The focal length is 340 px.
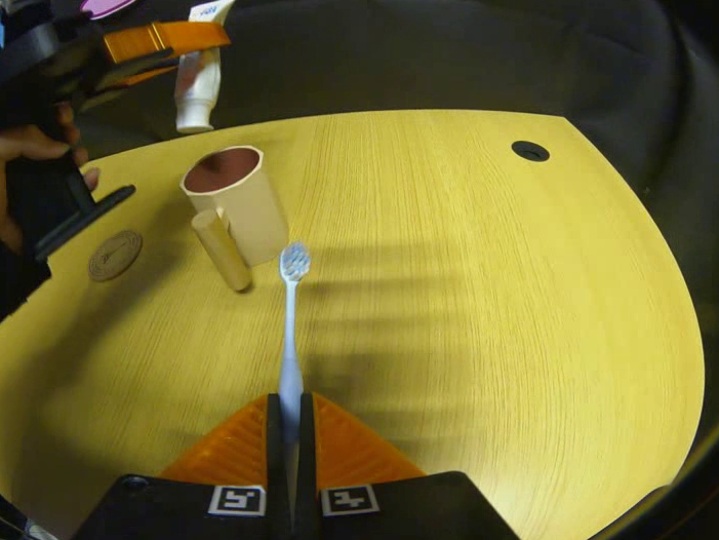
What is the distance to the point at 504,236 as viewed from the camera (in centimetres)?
29.9

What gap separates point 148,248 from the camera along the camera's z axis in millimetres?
339

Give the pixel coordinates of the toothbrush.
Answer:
[290, 320]

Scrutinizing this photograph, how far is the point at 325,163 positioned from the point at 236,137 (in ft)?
0.691

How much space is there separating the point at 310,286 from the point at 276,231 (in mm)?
69

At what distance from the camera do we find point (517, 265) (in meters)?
0.277

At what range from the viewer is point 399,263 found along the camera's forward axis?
292 millimetres

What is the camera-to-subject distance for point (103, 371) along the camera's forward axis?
235 millimetres

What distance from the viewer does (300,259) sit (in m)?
0.177

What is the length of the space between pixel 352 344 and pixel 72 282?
1.235 feet

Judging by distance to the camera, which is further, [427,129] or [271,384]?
[427,129]

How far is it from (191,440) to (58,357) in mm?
212

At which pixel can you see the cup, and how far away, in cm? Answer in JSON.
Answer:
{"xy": [234, 196], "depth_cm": 24.3}

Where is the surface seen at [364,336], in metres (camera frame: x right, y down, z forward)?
(0.005, 0.058, 0.251)

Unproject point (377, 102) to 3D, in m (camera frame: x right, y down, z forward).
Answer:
(0.042, -0.294, 0.457)

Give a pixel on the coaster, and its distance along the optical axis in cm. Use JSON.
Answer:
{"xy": [115, 254], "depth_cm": 33.7}

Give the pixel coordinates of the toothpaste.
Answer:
[196,84]

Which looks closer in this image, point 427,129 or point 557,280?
point 557,280

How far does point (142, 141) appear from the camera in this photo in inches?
19.37

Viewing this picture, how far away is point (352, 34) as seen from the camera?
336 millimetres

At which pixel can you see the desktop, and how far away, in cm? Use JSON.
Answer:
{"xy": [500, 287], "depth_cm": 26.5}
